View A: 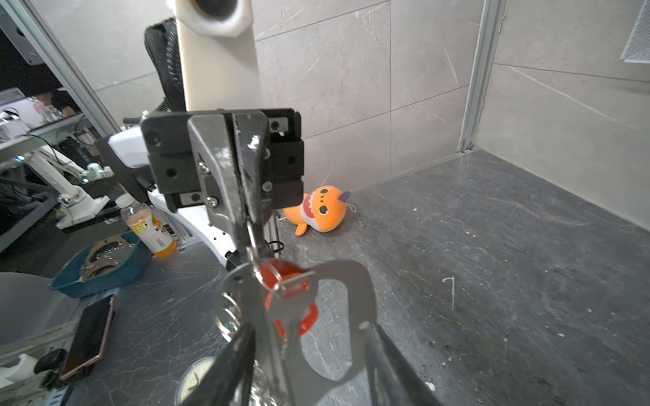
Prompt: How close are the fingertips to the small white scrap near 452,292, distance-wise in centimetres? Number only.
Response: 44.9

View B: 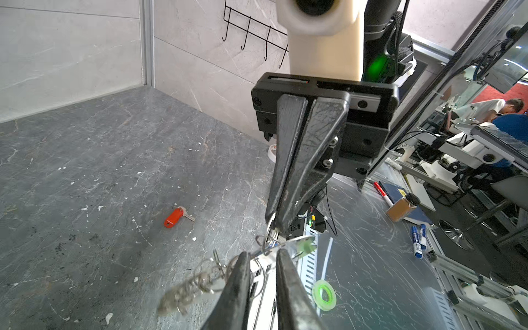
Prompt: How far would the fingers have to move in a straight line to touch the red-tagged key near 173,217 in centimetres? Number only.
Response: 38.9

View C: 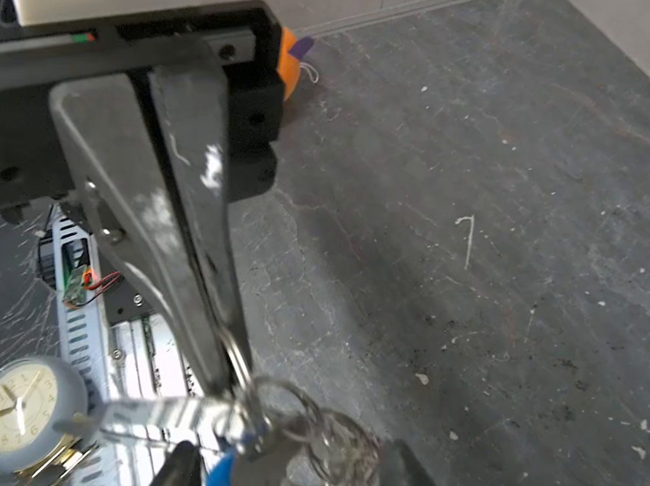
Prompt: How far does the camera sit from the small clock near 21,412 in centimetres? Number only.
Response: 37.0

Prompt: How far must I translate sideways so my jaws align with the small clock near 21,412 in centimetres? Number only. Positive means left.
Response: +22.2

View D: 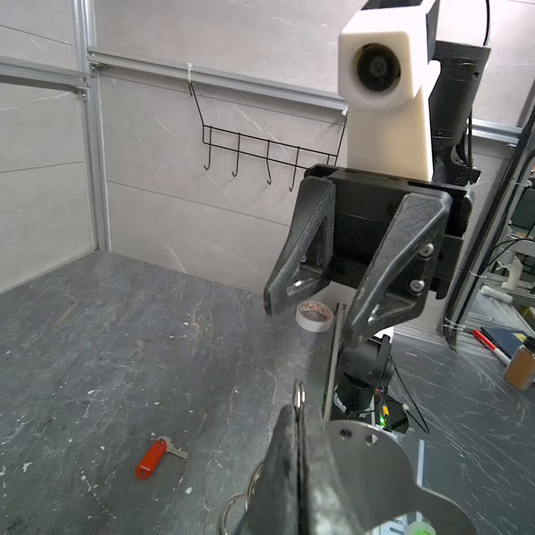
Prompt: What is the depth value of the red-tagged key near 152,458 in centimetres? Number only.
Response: 40.4

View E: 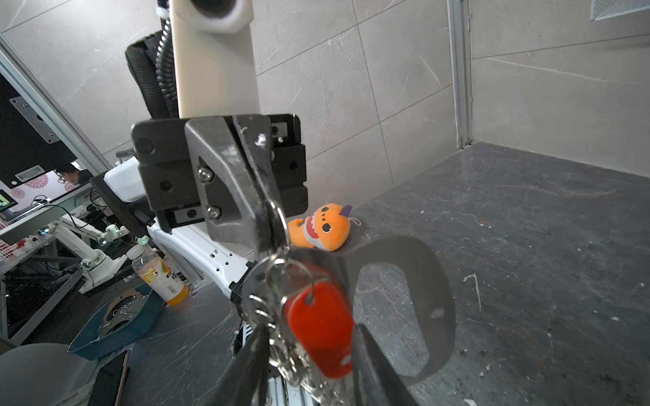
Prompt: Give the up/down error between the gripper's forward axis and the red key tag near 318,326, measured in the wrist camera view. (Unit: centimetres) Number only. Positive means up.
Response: +1.4

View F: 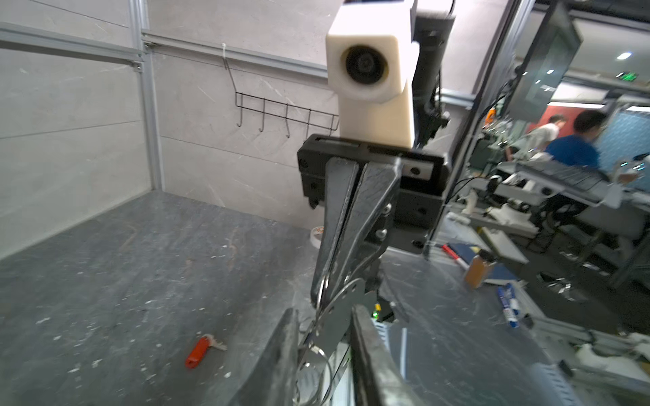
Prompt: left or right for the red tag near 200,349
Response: left

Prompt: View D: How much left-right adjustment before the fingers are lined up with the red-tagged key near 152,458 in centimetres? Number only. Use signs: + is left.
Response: +19.7

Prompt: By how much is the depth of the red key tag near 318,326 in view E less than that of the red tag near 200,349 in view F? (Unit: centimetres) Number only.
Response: 31.6

